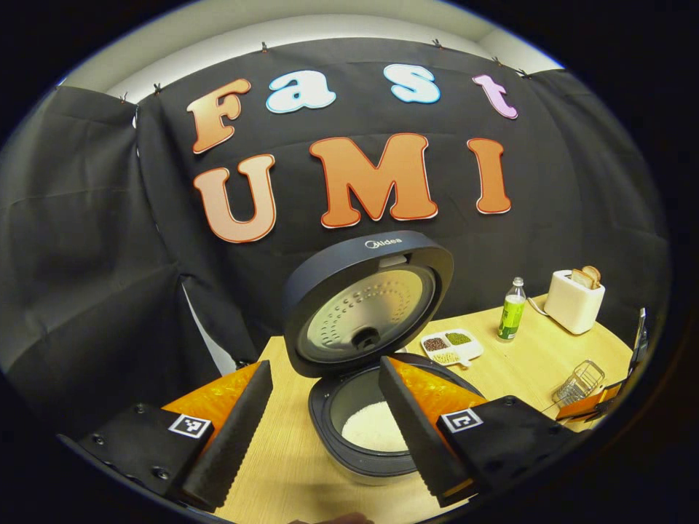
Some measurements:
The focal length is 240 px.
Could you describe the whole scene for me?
A dark cooker with its lid open stands on a light wooden table, between the two jaws of a gripper. Farther back on the table are a divided white dish of food, a green-labelled bottle, a wire basket and a white appliance. Behind it all hangs a black cloth with big colourful letters on it.
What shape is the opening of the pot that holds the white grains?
The pot's opening is round.
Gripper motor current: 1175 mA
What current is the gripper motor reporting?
The gripper motor is reporting a current of 1175 mA.
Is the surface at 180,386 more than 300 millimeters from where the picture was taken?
yep
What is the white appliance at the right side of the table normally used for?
It is a toaster, normally used for browning slices of bread.
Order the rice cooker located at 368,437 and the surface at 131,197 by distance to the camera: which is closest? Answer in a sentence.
The rice cooker located at 368,437 is closer to the camera.
